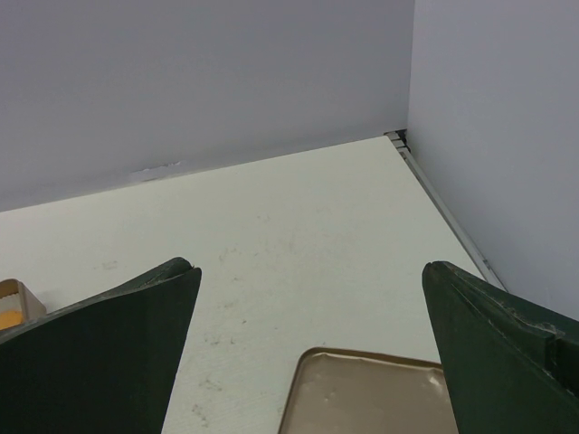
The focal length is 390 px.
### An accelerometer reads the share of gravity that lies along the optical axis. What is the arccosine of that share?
49 degrees.

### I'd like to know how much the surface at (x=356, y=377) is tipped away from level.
0 degrees.

